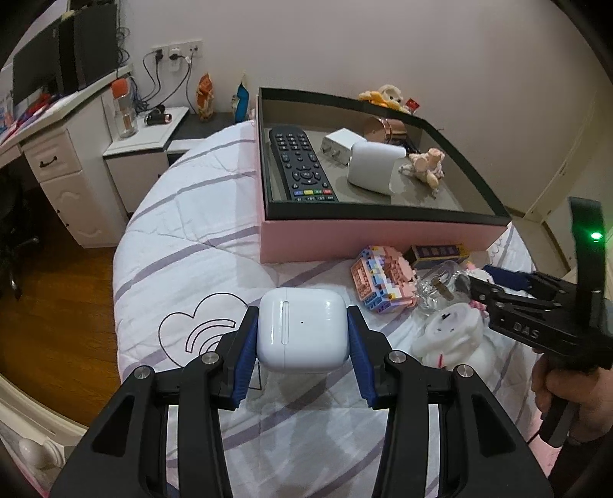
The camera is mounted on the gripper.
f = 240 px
The white earbud case at x=302, y=332 is at a depth of 0.10 m.
The distance from the camera to the spot at pixel x=133, y=306 is 0.13 m.
From the lens, the spot at pixel x=229, y=169 is about 0.23 m away.
Of the pair the spot at pixel x=140, y=308 and the spot at pixel x=472, y=239, the one farther out is the spot at pixel x=472, y=239.
